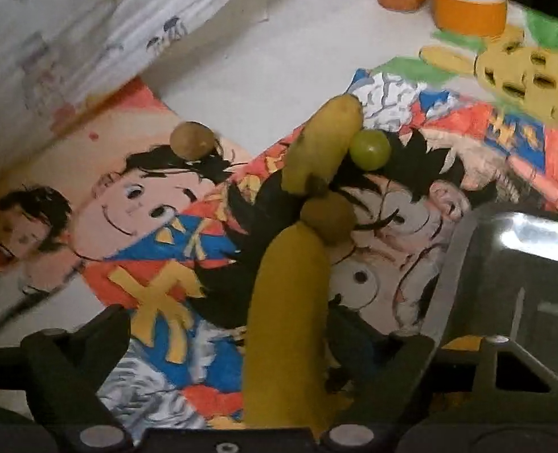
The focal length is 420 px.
Q: Using depth, how far is point (435,231) from point (188,276) (cm)? No need to be exact.
A: 14
Q: Point (91,444) vs point (435,231): is the first one nearer the camera? (Y/N)
A: Y.
Q: Of point (188,276) and point (517,47), which is a longer way from the camera?
A: point (517,47)
Q: Estimate the distance from the camera to point (490,312). Answer in cm. No need to be exact.
A: 18
Q: Check: point (275,307) nearer than 40 cm to camera? (Y/N)
A: Y.
